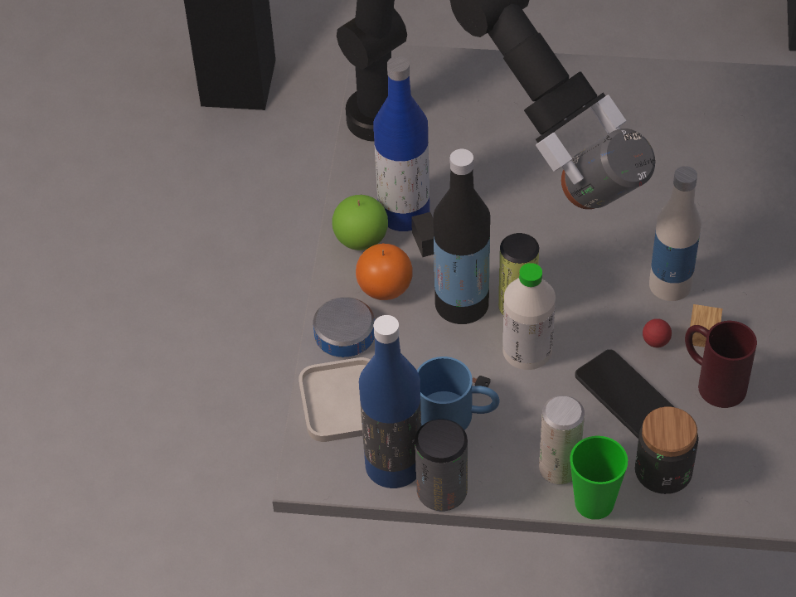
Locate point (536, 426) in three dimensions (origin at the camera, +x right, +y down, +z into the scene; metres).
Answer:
(0.184, 0.171, 2.437)

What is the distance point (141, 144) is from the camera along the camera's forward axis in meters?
3.86

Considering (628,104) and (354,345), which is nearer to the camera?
(354,345)

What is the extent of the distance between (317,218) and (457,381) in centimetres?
132.1

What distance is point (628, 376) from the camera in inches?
97.38

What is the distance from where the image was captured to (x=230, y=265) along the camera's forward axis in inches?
143.43

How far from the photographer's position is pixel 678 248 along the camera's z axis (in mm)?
2472

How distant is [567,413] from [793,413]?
35.1 centimetres

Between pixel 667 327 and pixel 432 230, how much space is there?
36.7 centimetres

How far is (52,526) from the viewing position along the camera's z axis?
3.28 metres

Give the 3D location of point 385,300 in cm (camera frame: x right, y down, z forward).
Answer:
(-1.8, 0.3, 257.8)

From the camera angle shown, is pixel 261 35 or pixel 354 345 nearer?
pixel 354 345

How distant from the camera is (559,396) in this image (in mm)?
2303

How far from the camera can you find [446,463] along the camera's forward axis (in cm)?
226.7

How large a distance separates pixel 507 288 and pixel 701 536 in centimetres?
41.2

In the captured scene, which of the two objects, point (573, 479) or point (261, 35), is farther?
point (261, 35)

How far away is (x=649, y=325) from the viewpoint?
2491 millimetres
